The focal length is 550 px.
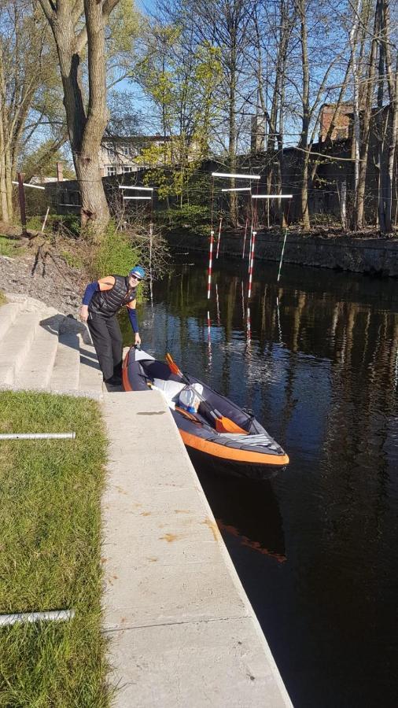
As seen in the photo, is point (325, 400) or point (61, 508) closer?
point (61, 508)

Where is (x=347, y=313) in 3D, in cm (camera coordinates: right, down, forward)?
(404, -110, 1505)

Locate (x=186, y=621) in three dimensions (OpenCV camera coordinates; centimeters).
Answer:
(-6, 133, 276)

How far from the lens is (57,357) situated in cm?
770

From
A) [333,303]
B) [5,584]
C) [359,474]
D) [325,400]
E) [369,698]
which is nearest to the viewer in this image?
[5,584]

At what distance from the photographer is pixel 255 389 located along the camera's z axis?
29.4 feet

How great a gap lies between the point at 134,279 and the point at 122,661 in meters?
5.46

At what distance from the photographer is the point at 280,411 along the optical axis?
26.3ft

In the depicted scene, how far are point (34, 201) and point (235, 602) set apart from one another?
37946 mm

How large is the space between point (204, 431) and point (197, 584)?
2.78 meters

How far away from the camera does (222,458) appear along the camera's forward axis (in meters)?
5.52

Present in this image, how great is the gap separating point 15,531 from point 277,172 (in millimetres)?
29152

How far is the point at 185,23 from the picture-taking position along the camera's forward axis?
29.6 meters

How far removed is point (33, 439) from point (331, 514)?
292 centimetres

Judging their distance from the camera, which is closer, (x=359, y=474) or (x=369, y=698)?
(x=369, y=698)

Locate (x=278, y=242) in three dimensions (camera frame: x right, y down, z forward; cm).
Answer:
(387, -545, 2708)

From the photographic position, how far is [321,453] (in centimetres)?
666

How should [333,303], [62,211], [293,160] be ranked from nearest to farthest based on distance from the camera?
[333,303] < [293,160] < [62,211]

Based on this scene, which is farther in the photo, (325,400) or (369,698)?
(325,400)

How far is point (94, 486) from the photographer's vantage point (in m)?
3.93

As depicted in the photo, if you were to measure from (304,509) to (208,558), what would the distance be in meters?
2.43

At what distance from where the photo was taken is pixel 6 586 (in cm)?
281

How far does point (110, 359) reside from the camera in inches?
314
